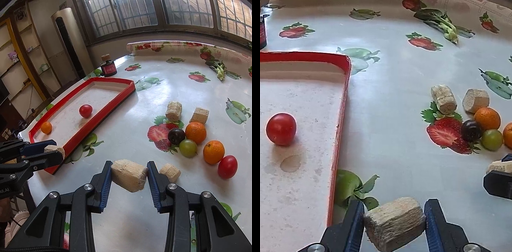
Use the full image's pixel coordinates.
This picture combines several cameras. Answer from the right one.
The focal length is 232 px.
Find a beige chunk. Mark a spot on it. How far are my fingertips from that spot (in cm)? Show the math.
Where the fingertips would meet: at (392, 206), depth ≈ 13.1 cm
Beige chunk: at (394, 224), depth ≈ 11.1 cm
Ahead = object depth − fingertip depth = 11.1 − 13.1 = -2.0 cm
Right of the fingertips ≈ 0.1 cm
Down from the fingertips ≈ 0.4 cm
Distance = √(ahead² + right² + down²) = √((-2.0)² + 0.1² + 0.4²) = 2.0 cm
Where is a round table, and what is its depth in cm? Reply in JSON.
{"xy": [389, 58], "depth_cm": 37.5}
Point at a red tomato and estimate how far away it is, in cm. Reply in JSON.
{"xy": [280, 129], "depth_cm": 20.5}
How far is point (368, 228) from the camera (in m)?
0.115
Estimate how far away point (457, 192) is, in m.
0.224
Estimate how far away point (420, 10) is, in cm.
57.0
